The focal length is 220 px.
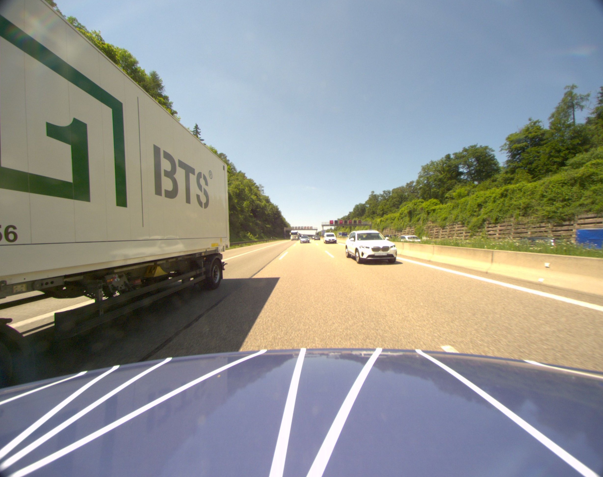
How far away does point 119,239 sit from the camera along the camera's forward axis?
321 centimetres

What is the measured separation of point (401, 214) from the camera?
68729 mm

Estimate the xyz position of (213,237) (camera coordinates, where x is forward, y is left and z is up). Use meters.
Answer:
(6.45, 2.53, 0.02)

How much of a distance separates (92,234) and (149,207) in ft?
3.80

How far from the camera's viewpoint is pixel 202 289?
248 inches

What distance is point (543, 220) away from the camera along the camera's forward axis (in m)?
27.5

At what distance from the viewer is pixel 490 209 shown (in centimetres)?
3535

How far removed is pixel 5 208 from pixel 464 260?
37.8 feet

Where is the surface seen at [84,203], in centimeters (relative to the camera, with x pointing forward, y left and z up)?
(269, 259, 42)

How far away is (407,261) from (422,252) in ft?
2.96

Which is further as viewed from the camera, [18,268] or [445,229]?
[445,229]

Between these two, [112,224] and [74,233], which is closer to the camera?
[74,233]

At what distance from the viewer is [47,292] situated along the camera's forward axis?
2.36m

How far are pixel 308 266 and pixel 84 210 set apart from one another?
9588 millimetres

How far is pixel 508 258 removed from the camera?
22.8 ft

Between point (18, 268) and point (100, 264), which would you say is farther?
point (100, 264)

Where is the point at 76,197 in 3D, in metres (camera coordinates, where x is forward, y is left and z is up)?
(2.62, 2.61, 0.47)

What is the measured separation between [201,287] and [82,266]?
3.77 meters

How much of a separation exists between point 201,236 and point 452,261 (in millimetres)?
9863

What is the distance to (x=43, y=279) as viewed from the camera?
2.28 meters

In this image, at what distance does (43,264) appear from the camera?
7.51ft

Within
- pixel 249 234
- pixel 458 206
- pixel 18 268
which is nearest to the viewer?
pixel 18 268

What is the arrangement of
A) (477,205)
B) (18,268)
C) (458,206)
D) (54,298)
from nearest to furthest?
1. (18,268)
2. (54,298)
3. (477,205)
4. (458,206)
